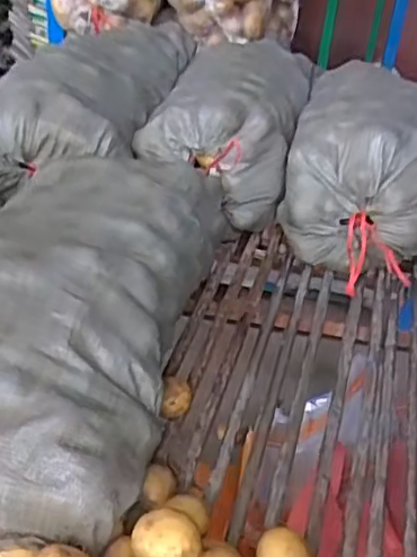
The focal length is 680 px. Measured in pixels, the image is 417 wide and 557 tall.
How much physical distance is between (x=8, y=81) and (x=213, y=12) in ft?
3.72

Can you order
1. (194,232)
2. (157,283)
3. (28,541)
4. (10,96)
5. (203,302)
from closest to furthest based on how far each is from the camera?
(28,541) → (157,283) → (194,232) → (203,302) → (10,96)

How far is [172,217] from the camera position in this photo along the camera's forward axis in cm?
101.7

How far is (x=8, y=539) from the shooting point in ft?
2.05

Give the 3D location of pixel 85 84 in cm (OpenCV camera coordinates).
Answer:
(-24.7, -38.6, 140.5)

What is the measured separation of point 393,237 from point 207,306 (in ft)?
1.15

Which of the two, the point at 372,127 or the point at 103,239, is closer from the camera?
the point at 103,239

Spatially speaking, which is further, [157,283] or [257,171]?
[257,171]

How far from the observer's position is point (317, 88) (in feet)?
5.31

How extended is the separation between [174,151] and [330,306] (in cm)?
41.6

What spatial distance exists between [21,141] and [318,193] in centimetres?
54.3

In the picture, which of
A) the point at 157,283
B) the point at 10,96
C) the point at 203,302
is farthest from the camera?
the point at 10,96

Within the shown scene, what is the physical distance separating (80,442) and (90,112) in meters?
0.75

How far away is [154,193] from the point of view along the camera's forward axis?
1.04 metres

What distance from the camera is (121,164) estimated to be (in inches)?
43.55

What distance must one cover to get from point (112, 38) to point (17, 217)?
0.94m

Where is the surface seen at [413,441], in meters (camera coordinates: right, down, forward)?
(0.271, 0.216, 0.890)

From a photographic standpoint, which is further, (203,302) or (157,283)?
(203,302)

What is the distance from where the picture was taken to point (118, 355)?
793 mm

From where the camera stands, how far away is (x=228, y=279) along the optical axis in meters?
1.43

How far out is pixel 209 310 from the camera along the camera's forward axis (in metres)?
1.19

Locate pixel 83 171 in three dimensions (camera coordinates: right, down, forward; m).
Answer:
(-0.195, -0.165, 1.085)

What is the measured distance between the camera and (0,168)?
1291 mm
